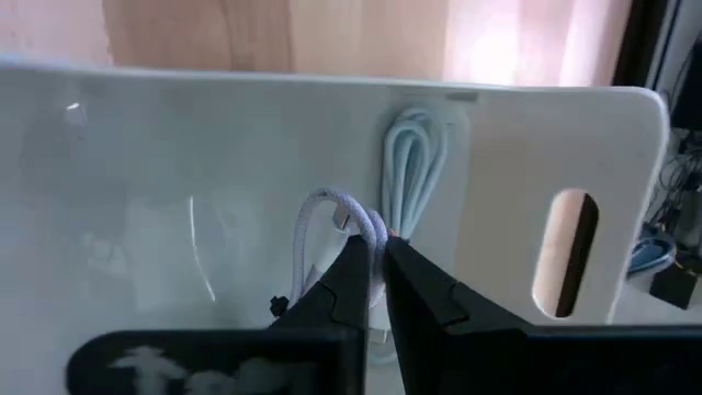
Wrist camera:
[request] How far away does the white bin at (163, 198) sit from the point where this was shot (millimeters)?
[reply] 122
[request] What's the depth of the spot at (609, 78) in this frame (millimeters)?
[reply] 218
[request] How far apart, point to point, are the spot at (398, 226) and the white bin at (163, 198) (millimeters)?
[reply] 94
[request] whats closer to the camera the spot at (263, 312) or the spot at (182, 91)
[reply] spot at (182, 91)
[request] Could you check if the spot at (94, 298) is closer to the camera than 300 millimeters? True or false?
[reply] true
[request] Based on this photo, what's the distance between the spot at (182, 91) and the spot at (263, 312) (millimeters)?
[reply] 93
